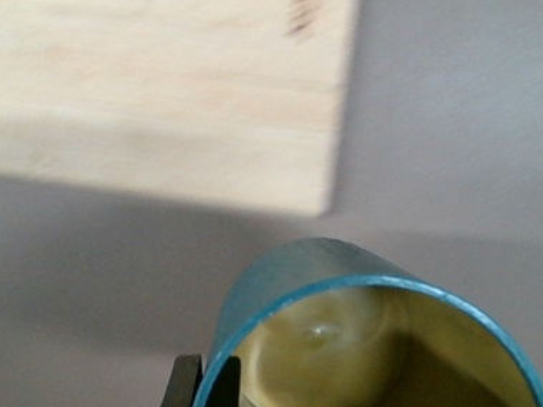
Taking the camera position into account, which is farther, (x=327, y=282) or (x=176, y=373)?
(x=176, y=373)

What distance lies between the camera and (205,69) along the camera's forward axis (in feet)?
0.85

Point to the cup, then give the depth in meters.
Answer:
(392, 394), 0.209 meters

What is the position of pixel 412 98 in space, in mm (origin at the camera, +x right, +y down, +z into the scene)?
(70, -53, 277)

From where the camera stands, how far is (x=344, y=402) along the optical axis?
213 millimetres

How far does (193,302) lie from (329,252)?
0.483 ft

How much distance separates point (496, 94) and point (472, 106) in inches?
0.51

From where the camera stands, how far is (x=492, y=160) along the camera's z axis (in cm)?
28.1

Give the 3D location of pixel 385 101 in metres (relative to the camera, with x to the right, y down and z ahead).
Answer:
(0.057, -0.051, 0.278)

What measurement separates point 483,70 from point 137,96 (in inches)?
6.70

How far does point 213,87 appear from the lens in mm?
260

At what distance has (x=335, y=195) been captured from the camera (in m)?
0.28

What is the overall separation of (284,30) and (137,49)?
0.230ft

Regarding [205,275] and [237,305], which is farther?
[205,275]

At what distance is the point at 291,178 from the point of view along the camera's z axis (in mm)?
268

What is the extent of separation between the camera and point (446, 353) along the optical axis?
7.12 inches

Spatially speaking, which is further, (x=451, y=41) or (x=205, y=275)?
(x=205, y=275)

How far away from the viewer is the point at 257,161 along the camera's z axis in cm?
26.6
